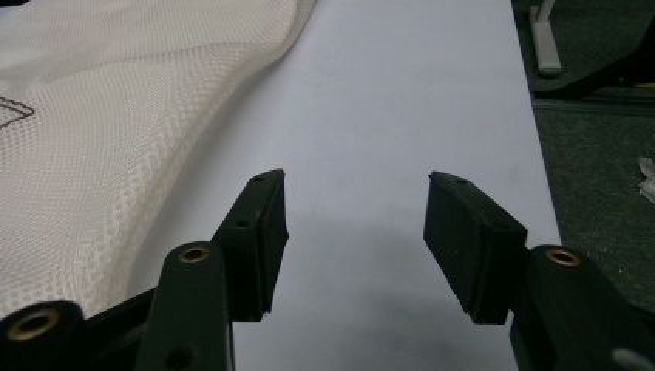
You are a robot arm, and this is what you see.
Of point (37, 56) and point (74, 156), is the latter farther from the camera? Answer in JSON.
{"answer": false}
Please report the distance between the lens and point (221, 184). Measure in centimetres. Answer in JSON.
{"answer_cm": 17.9}
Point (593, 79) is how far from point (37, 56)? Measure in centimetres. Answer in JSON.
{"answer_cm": 131.5}
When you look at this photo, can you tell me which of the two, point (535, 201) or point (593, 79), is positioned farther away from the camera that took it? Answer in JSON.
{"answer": "point (593, 79)"}
